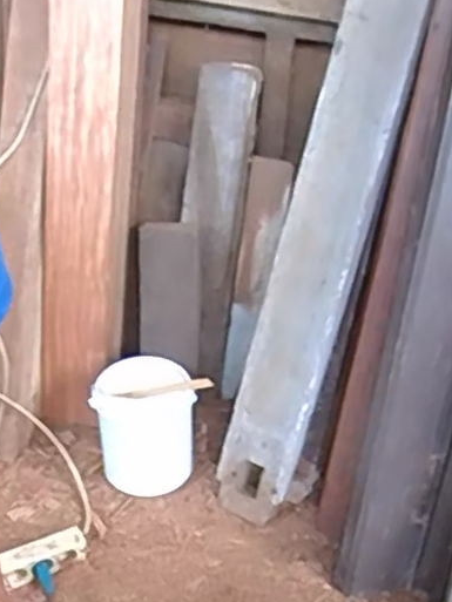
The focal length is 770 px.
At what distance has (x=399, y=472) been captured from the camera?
1.217m

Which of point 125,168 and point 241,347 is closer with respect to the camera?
point 125,168

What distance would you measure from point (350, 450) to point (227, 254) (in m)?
0.510

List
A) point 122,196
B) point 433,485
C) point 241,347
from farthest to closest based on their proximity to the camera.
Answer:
point 241,347 > point 122,196 > point 433,485

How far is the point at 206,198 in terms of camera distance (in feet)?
5.113

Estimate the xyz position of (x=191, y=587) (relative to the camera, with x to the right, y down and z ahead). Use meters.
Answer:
(-0.059, 0.497, 1.282)

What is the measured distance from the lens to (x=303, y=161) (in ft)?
4.293

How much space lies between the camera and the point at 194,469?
4.835 feet

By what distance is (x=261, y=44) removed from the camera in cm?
150.9

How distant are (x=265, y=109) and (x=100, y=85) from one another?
1.262 ft

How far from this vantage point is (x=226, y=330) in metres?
1.644

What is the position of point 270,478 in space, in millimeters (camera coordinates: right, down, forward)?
(82, 328, 1381)

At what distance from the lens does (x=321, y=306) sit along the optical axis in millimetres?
1330

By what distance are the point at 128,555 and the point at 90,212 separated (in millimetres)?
615

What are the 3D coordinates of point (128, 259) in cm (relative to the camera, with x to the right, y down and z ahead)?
(-19.1, -7.6, 151.9)

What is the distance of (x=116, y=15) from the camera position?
1300 mm

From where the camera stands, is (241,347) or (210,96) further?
(241,347)

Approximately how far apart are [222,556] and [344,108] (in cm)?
79.6

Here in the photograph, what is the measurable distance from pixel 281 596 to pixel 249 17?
1.053 m

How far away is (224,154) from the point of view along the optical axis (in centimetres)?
151.1

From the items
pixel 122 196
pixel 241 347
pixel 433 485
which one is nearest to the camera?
pixel 433 485

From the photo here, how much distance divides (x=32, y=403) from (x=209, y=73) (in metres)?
0.721
